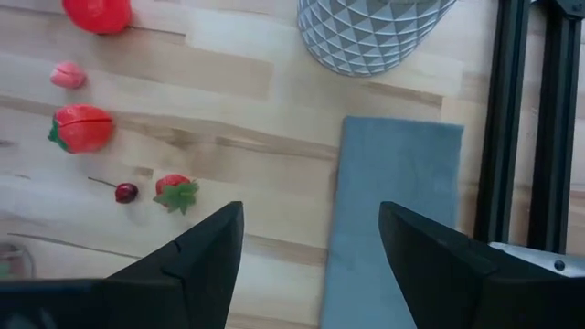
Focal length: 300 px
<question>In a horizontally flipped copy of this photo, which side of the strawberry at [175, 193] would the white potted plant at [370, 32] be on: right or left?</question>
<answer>left</answer>
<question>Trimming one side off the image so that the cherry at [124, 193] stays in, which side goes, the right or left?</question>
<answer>right</answer>
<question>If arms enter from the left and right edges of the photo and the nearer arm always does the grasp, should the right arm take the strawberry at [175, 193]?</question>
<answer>no</answer>
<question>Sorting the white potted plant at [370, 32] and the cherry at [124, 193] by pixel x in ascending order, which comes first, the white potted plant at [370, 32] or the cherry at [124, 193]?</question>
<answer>the cherry</answer>
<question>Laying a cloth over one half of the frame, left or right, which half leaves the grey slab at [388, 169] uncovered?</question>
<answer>left</answer>
